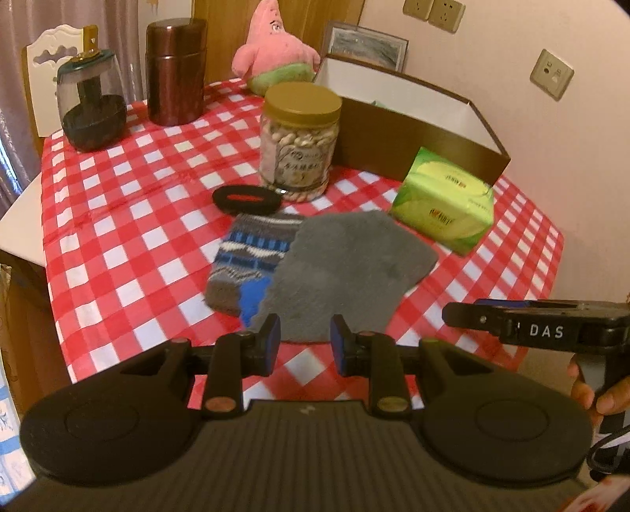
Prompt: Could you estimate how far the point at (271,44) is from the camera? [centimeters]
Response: It's about 48.5cm away.

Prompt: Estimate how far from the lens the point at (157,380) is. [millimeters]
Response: It's 65mm away.

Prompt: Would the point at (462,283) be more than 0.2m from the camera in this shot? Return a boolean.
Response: true

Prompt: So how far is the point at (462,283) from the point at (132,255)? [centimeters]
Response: ~41.8cm

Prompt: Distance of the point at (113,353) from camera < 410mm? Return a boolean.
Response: true

